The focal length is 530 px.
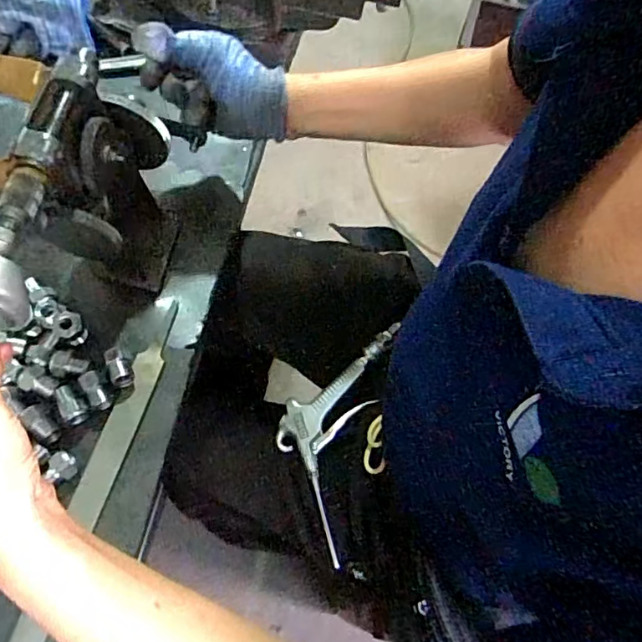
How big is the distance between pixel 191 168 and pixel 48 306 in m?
0.20

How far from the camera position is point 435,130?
466 millimetres

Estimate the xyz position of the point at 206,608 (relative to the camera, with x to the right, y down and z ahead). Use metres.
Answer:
(-0.059, 0.148, 0.274)

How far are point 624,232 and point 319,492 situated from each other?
0.41m

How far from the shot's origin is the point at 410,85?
44.5 centimetres

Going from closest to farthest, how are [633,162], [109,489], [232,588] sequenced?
1. [633,162]
2. [109,489]
3. [232,588]

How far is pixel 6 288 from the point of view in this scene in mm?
285

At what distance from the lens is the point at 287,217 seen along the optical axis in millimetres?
1254

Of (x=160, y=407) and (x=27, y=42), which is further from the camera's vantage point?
(x=27, y=42)

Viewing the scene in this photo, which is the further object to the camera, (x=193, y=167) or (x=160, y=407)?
(x=193, y=167)

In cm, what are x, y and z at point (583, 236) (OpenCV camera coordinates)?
(11.0, -3.5, 22.1)

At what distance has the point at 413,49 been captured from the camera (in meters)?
1.67

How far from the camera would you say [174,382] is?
449 mm

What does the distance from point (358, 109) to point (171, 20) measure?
1.097ft

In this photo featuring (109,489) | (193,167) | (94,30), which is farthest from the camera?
(94,30)

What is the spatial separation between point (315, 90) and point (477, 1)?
1210mm

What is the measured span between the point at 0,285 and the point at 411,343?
0.39m

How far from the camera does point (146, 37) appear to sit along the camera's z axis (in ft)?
1.38

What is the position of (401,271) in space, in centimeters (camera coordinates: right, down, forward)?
(9.1, -5.6, 59.8)

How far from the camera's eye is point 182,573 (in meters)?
0.91

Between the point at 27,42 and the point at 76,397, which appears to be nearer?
the point at 76,397

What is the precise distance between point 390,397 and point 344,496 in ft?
0.36

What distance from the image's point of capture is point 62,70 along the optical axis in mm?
352
